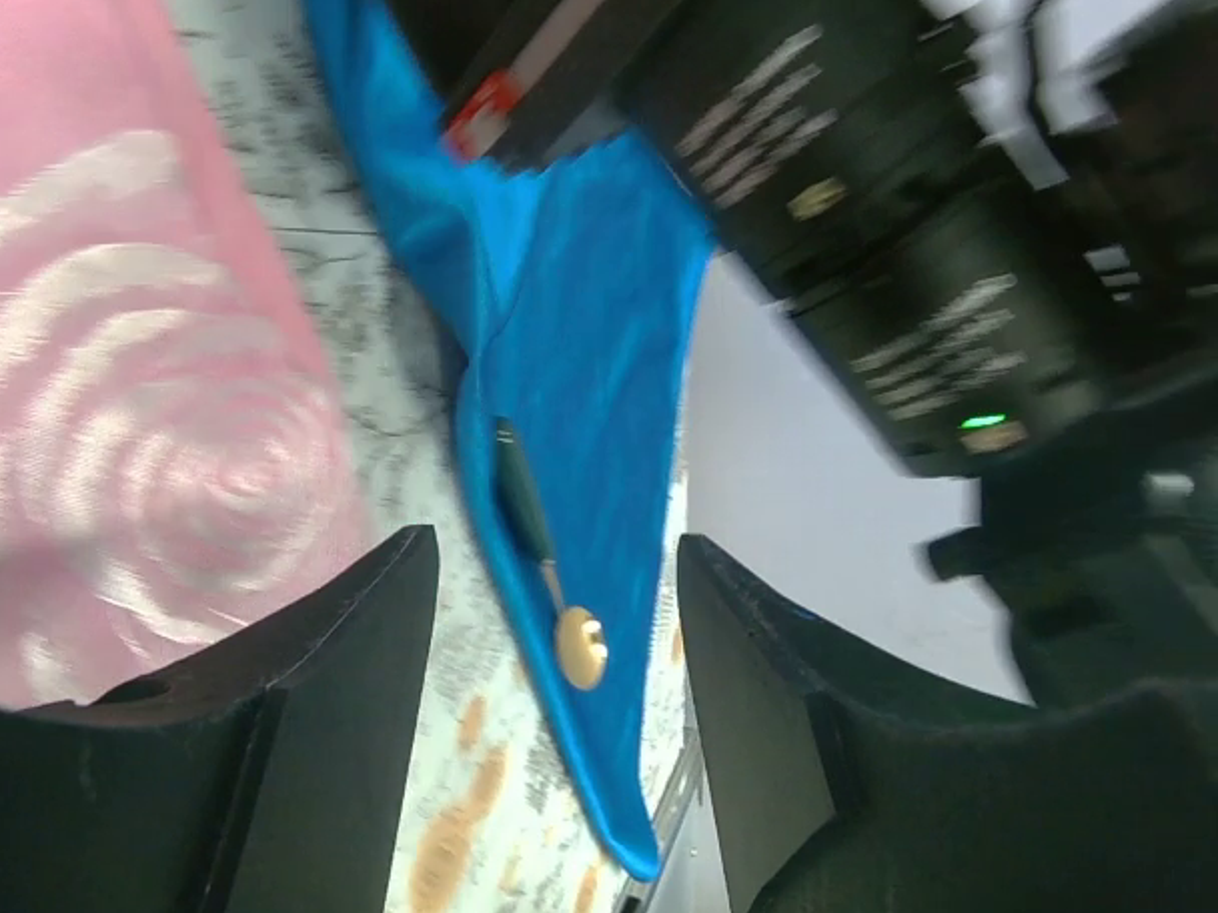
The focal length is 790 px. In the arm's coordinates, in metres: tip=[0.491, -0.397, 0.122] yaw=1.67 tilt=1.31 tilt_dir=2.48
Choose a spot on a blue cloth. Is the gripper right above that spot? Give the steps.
Blue cloth: at (561, 273)
Going straight down, the gripper lands at: (259, 518)
Error right in the picture ≈ 0.210 m
Error up in the picture ≈ 0.078 m
Picture right, in the arm's axes = (cos(yaw), sin(yaw)) = (cos(1.67), sin(1.67)) = (-0.099, 0.995)
Picture up, in the arm's axes = (-sin(yaw), cos(yaw)) = (-0.995, -0.099)
Move = error right * picture right + error up * picture up = 0.210 * (-0.099, 0.995) + 0.078 * (-0.995, -0.099) = (-0.098, 0.201) m
Target = tip + move = (0.491, -0.397) + (-0.098, 0.201) = (0.393, -0.196) m
Distance to move = sqrt((-0.098)^2 + 0.201^2) = 0.224 m
Lined up (within 0.02 m)? 0.224 >= 0.02, so no
